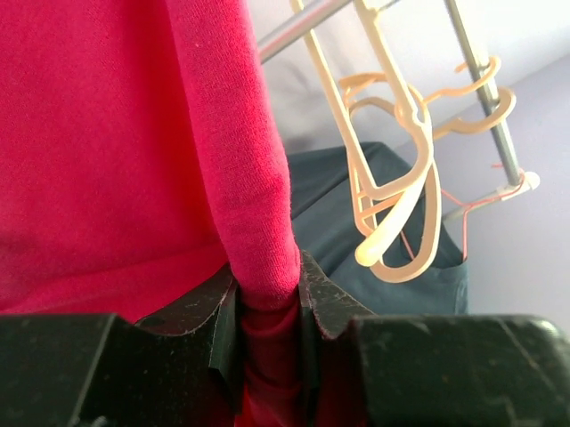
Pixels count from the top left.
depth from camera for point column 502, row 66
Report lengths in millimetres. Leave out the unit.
719
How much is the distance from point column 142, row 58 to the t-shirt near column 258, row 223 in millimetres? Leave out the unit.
97
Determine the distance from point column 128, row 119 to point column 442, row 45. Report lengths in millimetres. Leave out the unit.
690
